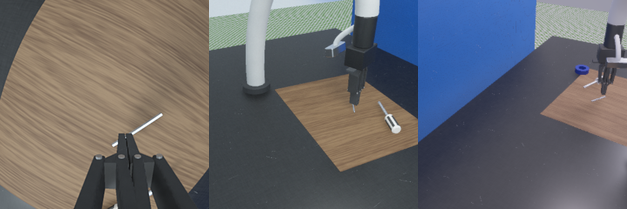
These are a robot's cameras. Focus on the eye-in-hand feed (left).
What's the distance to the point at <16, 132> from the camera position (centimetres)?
About 17.7 centimetres.

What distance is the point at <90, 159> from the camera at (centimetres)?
About 17.5 centimetres.

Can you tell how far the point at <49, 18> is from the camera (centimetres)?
About 15.0 centimetres.

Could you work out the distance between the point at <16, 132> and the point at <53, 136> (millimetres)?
About 57 millimetres.

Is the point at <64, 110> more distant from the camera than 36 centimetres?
No.

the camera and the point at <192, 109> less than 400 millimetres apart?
Yes.

